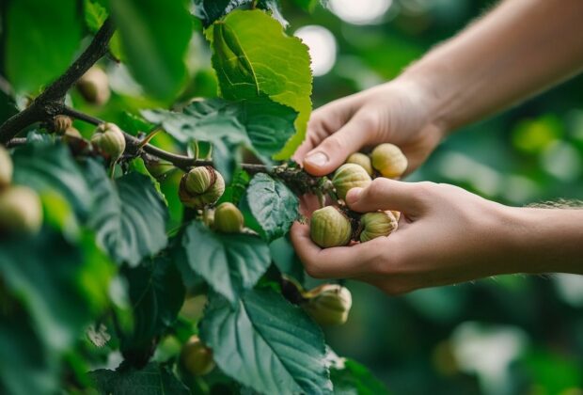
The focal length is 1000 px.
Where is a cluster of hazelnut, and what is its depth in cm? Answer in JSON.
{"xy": [359, 178], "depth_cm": 56.4}
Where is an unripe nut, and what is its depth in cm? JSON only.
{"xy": [328, 304], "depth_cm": 58.3}
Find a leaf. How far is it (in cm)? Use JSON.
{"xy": [230, 128], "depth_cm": 46.4}
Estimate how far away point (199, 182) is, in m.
0.51
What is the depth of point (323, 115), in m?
0.69
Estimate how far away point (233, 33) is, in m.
0.53
